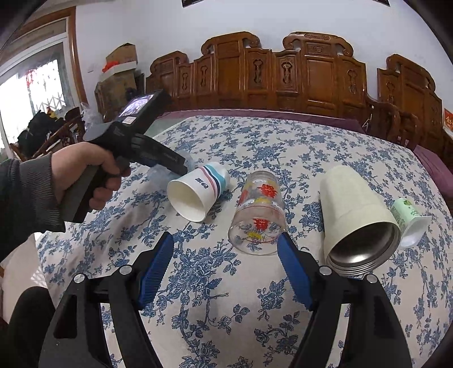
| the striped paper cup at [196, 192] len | 102 millimetres |
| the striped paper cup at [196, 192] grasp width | 58 millimetres |
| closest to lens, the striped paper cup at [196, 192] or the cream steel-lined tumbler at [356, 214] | The cream steel-lined tumbler |
